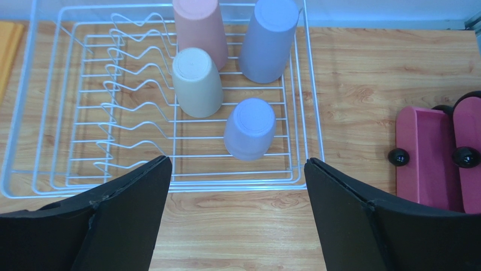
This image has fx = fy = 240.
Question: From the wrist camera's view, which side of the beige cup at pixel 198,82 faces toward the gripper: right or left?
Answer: Right.

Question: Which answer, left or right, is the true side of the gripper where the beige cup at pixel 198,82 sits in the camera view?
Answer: Left.

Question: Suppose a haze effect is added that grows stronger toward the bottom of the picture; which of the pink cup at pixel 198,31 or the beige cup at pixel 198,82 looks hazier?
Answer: The beige cup.

